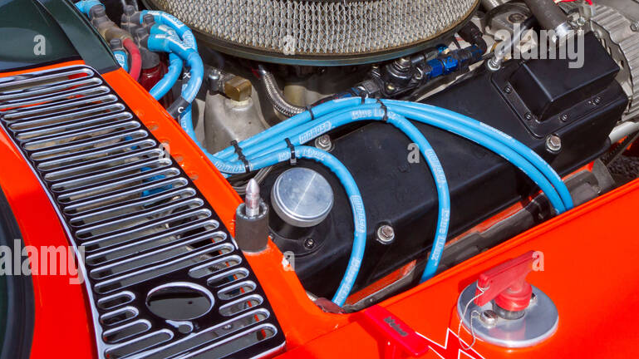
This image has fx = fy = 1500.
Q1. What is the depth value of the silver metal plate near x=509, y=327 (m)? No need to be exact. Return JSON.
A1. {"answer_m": 1.2}

